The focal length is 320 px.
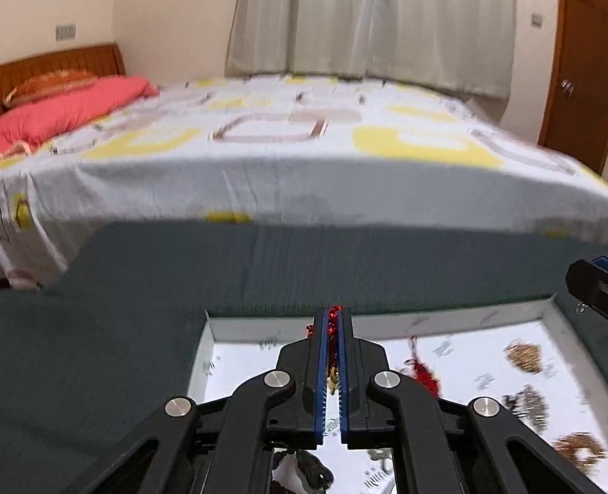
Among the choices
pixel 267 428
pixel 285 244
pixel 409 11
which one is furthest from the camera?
pixel 409 11

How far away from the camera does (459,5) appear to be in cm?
121.2

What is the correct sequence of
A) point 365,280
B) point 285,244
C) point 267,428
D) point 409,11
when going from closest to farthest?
point 267,428 → point 365,280 → point 285,244 → point 409,11

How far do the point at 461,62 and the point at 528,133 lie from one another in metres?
0.734

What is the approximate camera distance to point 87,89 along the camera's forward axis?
0.986 metres

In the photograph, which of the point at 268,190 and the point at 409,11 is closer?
the point at 268,190

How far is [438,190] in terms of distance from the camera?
0.438 metres

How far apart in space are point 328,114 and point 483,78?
1380 millimetres

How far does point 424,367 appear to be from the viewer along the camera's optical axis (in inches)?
8.40

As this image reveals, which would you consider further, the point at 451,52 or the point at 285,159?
the point at 451,52

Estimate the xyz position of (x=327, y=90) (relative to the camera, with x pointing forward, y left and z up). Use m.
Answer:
(1.166, -0.084, 0.632)

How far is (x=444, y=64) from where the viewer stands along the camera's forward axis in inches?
56.12

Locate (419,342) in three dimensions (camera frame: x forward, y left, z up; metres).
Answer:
(0.250, -0.098, -0.083)

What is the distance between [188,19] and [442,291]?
6.653ft

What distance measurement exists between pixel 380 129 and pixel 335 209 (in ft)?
0.820

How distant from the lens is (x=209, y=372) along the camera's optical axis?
230 millimetres

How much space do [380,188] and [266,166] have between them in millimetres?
172

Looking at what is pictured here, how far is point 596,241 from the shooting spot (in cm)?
43.1

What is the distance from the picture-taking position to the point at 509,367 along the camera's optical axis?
21.7 cm

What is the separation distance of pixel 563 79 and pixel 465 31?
0.845 meters

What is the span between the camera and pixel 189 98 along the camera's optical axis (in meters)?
1.082

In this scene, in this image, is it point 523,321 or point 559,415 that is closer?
point 559,415

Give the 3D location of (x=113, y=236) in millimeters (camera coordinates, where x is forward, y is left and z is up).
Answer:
(432, 301, 15)
